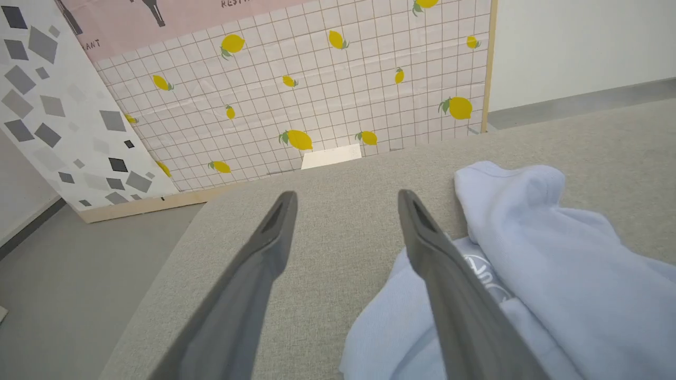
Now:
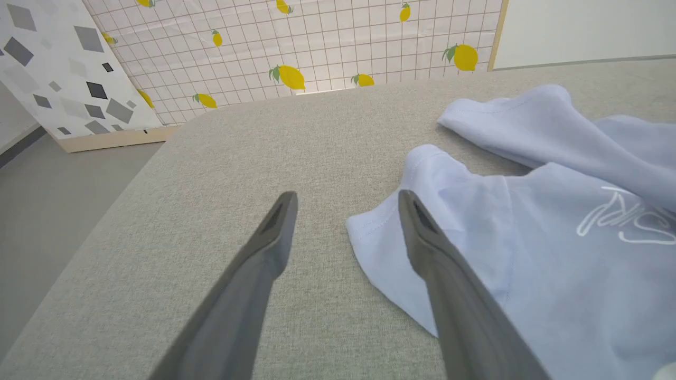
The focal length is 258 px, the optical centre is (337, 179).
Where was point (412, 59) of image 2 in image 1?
[410, 114]
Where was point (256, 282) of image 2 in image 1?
on the gripper
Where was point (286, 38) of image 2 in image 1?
[293, 106]
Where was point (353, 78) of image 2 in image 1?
[356, 135]
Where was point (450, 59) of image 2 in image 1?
[445, 110]
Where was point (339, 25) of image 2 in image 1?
[341, 92]
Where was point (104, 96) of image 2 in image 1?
[125, 169]
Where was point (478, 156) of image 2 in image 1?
hidden
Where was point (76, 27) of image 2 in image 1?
[101, 111]
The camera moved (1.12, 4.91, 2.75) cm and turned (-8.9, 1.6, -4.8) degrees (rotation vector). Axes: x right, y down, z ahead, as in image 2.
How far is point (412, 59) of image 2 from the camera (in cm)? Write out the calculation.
Match in image 1: (410, 114)
Lens distortion: small
Corrected for the turn = (410, 114) rotated by (8.9, -1.6, 4.8) degrees = (413, 77)
Disparity in y = 77 - 59 = 18 px
Pixels from centre = 77 - 179 = -102 px
Depth = (focal length * move down - pixels from centre * move ahead) / disparity = (258 * 4.91 - (-102) * 2.75) / 18 = (1266.78 - (-280.5)) / 18 = 1547.28 / 18 = 86.0 cm
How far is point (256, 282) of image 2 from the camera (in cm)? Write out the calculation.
Match in image 1: it moves with the camera, so can't triangulate
Depth ~ 7.0 cm
